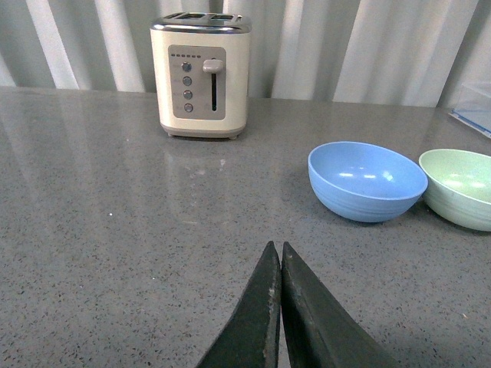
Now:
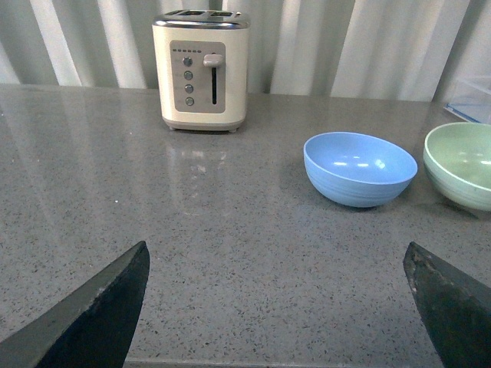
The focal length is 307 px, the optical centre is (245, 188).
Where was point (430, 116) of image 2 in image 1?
[435, 122]
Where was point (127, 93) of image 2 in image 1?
[125, 97]
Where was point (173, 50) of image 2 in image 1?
[171, 55]
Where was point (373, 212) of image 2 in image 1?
[379, 227]
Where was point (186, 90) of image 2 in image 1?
[184, 96]
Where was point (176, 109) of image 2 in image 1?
[175, 115]
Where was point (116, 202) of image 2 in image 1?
[111, 214]
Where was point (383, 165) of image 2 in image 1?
[390, 177]
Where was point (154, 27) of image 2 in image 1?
[152, 31]
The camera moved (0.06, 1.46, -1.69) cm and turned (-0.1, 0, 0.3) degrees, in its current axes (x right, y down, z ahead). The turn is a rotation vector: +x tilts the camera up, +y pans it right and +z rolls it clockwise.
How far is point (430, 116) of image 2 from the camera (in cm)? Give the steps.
Match in image 1: (435, 122)
Lens distortion: small
Without the rotation = (435, 122) rotated by (0.1, 0, -0.3) degrees = (435, 120)
Disparity in x = 435 - 430 = 5 px, too small to triangulate
Estimated depth ~ 69.4 cm
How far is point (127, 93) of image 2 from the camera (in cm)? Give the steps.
Match in image 1: (125, 97)
Lens distortion: small
Without the rotation = (125, 97) rotated by (0.1, 0, -0.3) degrees = (124, 97)
Disparity in y = 97 - 93 = 4 px, too small to triangulate
Estimated depth ~ 74.0 cm
